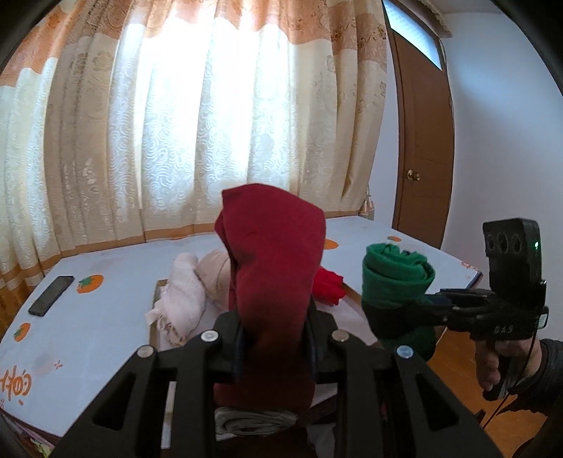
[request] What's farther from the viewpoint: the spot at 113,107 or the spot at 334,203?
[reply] the spot at 334,203
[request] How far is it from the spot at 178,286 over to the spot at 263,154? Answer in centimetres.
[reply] approx. 47.4cm
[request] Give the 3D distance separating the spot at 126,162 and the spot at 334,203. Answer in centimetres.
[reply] approx. 72.1cm
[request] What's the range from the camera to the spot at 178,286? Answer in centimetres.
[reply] approx. 27.8cm
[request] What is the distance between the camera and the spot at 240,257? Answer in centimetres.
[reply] approx. 9.4cm
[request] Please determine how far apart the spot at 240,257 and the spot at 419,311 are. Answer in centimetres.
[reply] approx. 14.8cm
